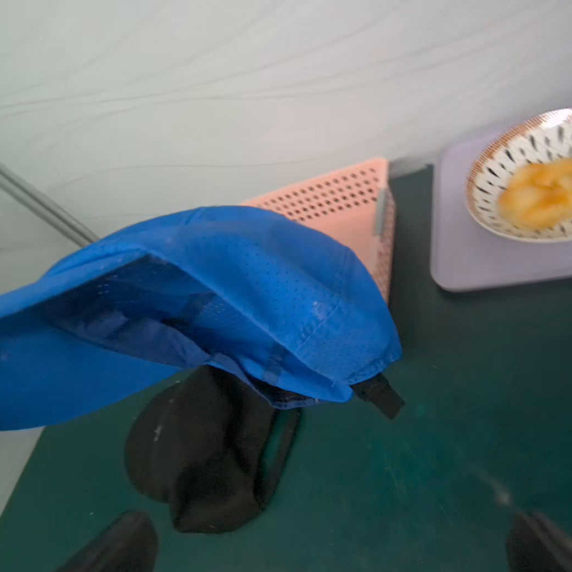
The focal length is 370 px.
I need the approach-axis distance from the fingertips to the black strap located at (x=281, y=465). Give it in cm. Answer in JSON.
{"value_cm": 26.5}
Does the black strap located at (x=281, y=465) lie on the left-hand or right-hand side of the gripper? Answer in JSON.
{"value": "left"}
